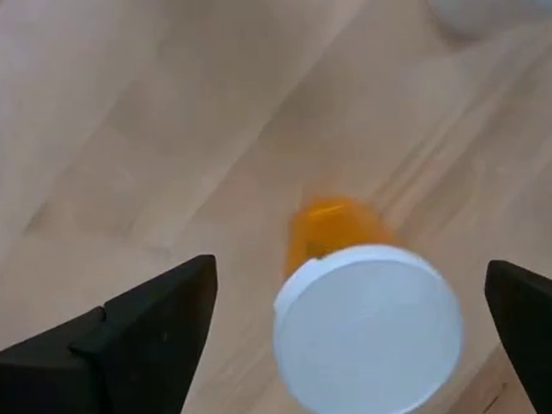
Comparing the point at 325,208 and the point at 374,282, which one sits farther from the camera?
the point at 325,208

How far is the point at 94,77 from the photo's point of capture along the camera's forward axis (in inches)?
5.60

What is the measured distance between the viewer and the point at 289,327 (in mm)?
90

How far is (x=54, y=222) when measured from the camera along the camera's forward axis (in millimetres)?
156

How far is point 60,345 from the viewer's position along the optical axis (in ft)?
0.211

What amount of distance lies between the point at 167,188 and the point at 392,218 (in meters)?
0.084

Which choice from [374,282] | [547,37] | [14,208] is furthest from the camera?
[14,208]

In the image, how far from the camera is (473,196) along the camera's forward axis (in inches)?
5.87

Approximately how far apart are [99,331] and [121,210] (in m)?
0.091

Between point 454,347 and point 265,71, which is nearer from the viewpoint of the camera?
point 454,347

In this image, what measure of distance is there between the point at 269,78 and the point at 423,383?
0.104 meters

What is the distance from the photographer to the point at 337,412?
9.5 cm

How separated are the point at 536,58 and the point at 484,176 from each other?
45 millimetres

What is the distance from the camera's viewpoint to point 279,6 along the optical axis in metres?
0.135

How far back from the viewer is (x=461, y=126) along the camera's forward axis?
0.468ft

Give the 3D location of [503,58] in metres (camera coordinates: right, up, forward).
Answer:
(0.081, 0.053, 0.136)

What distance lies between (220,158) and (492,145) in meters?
0.100

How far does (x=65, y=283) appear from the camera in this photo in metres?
0.162

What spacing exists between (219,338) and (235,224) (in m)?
0.049

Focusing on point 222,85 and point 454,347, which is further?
point 222,85

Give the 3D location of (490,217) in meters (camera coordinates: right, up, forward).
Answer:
(0.084, -0.004, 0.151)

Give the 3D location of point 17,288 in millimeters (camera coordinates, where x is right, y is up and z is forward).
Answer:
(-96, -30, 163)

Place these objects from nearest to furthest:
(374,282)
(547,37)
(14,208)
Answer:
(374,282)
(547,37)
(14,208)
